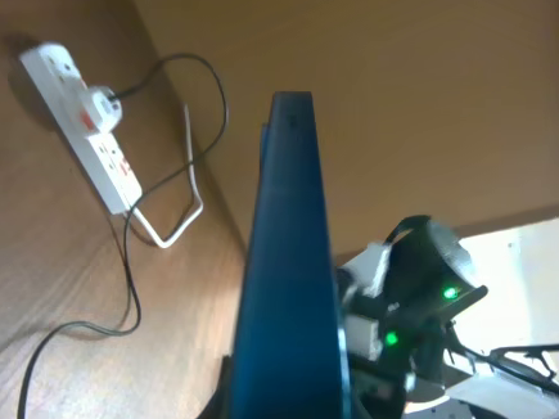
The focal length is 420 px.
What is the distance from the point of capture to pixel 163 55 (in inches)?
33.00

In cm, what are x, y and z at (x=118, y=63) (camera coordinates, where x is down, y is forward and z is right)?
(-22.9, 66.4, -25.1)

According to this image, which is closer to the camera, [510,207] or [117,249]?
[117,249]

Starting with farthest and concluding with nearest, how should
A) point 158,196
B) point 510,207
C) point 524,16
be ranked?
point 510,207, point 524,16, point 158,196

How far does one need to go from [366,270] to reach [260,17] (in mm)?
700

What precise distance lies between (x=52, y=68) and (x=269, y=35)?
1.466 feet

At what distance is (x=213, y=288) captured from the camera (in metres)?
0.769

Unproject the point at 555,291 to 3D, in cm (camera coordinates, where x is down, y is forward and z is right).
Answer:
(63.8, 315.0, 216.4)

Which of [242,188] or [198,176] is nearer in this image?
[198,176]

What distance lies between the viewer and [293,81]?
839 millimetres

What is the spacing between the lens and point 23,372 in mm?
350

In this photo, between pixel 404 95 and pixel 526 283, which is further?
pixel 526 283

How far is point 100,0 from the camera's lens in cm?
66.9

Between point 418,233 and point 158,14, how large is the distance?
2.399 ft

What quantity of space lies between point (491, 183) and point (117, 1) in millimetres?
829

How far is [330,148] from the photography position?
90.1 cm

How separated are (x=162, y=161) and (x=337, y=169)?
0.387 meters

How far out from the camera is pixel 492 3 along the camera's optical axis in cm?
74.2

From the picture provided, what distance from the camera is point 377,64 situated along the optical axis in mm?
810

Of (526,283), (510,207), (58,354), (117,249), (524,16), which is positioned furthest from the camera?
(526,283)

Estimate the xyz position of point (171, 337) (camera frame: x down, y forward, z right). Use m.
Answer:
(0.177, 0.582, -0.149)

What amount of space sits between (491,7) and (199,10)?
1.779 feet

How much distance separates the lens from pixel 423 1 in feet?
2.461
